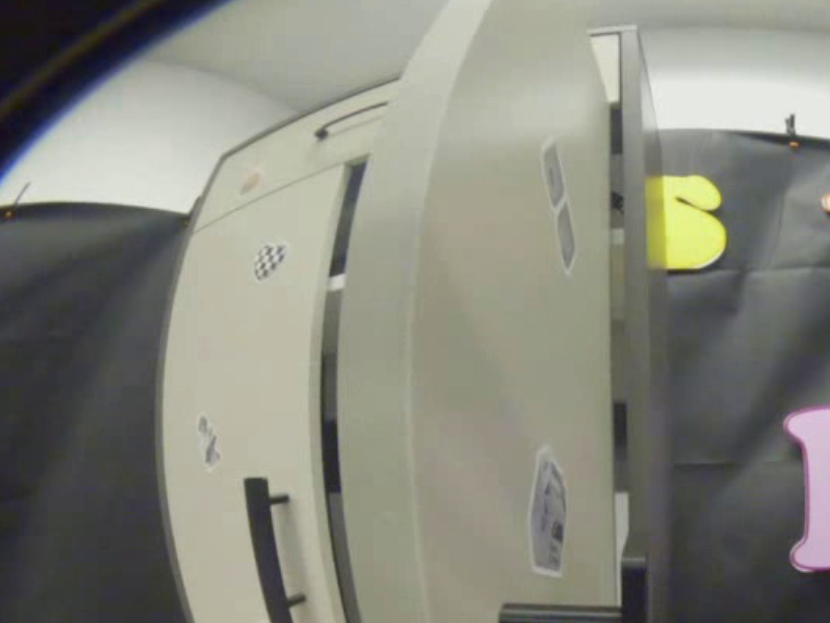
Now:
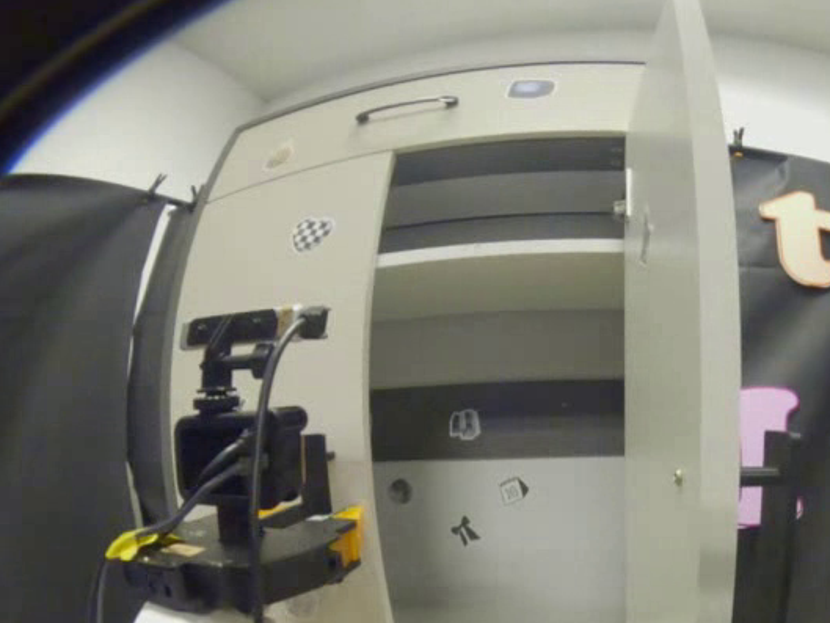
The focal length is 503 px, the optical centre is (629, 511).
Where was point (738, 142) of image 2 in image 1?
[790, 130]
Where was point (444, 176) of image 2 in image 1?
hidden
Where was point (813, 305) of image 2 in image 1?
out of view
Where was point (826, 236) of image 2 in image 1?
out of view
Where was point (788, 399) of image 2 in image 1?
out of view
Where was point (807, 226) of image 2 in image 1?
out of view
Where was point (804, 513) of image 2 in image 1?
out of view
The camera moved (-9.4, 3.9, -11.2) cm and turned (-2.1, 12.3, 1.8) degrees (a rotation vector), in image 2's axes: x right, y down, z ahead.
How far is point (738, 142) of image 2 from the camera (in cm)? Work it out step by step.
Same point in image 1: (790, 130)
Lens distortion: too large to triangulate
Depth by eye: about 87.2 cm
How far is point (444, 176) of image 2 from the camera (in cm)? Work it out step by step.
Same point in image 1: hidden, so can't triangulate
Depth by eye: about 44.0 cm
